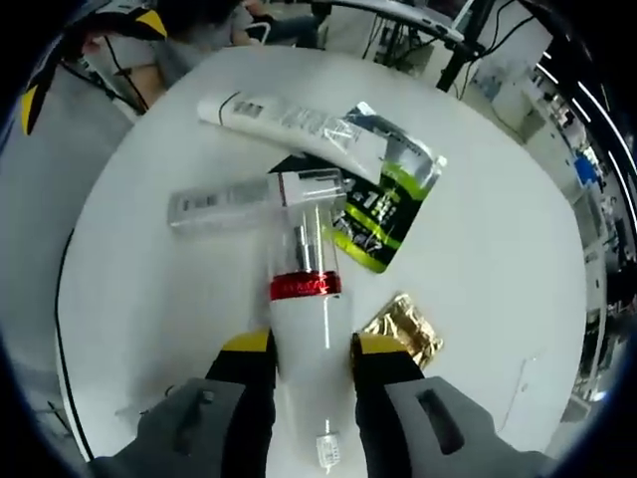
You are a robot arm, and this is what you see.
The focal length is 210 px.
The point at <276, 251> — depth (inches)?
About 5.7 inches.
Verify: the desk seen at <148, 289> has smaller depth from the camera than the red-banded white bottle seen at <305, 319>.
No.
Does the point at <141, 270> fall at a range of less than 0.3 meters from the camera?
Yes.
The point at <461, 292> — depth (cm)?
About 14.9 centimeters.
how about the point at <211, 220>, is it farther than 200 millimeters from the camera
No.
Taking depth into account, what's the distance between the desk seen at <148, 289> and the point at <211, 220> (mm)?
About 82 millimeters.
